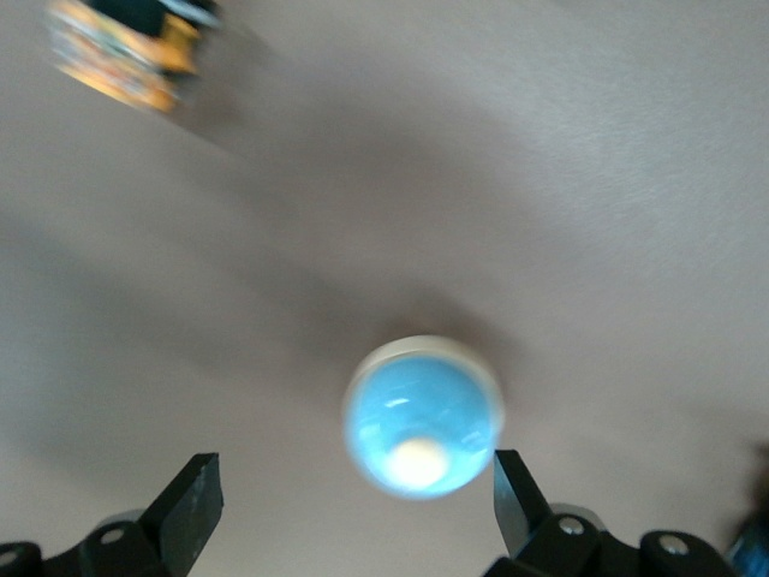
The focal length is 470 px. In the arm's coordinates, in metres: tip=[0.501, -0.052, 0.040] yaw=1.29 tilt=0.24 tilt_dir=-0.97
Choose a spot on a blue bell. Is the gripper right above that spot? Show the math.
Blue bell: at (422, 415)
Going straight down, the gripper lands at: (364, 435)
Gap right in the picture ≈ 0.022 m
Gap up in the picture ≈ 0.010 m
Picture right, in the arm's axes = (cos(yaw), sin(yaw)) = (cos(1.29), sin(1.29)) = (0.277, 0.961)
Picture up, in the arm's axes = (-sin(yaw), cos(yaw)) = (-0.961, 0.277)
Move = gap right × picture right + gap up × picture up = 0.022 × (0.277, 0.961) + 0.010 × (-0.961, 0.277) = (-0.004, 0.024) m
Goal = tip + move = (0.501, -0.052) + (-0.004, 0.024) = (0.497, -0.028) m
Length of the move = √((-0.004)² + 0.024²) = 0.024 m
Lined up (within 0.02 m)? 0.024 ≥ 0.02, so no
